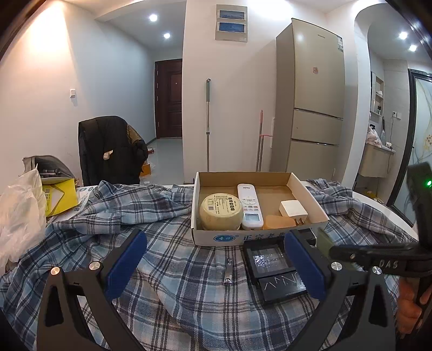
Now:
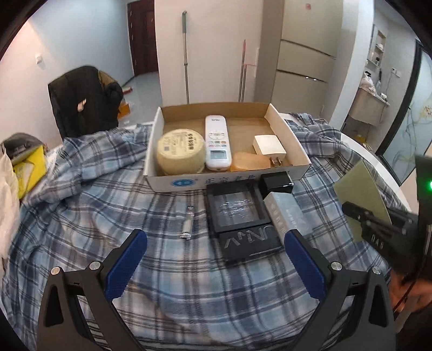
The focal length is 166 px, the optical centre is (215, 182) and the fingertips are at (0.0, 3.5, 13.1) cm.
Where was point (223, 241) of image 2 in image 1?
[262, 285]
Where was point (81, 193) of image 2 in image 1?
[119, 234]
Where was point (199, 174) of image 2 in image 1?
[239, 231]
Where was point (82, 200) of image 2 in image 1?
[119, 241]
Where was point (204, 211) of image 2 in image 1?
[242, 263]
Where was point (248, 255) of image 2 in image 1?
[282, 296]
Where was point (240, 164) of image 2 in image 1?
[271, 224]
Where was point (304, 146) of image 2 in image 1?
[322, 207]
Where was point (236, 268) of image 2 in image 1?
[272, 308]
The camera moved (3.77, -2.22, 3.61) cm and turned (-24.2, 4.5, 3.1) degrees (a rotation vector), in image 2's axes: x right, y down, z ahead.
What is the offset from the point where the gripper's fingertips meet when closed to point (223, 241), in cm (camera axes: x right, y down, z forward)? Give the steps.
Match in image 1: (262, 285)
Lens distortion: too large to triangulate
Depth ≈ 17.1 cm
Right of the camera ≈ 0.8 cm
Down from the camera ≈ 6.4 cm
From the fingertips = (right, down, depth) - fingertips = (0.8, 6.4, 17.1) - (0.0, 3.5, 13.1) = (0.8, 2.9, 4.0) cm
Between the fingers? no
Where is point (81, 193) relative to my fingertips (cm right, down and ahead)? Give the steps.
Match in image 1: (119, 234)
Lens distortion: too large to triangulate
Depth ≈ 20.2 cm
Right of the camera ≈ -21.5 cm
Down from the camera ≈ 1.8 cm
From the fingertips = (right, down, depth) - fingertips = (-21.5, 1.8, 20.2) - (0.0, 3.5, 13.1) = (-21.5, -1.7, 7.1) cm
Between the fingers? no
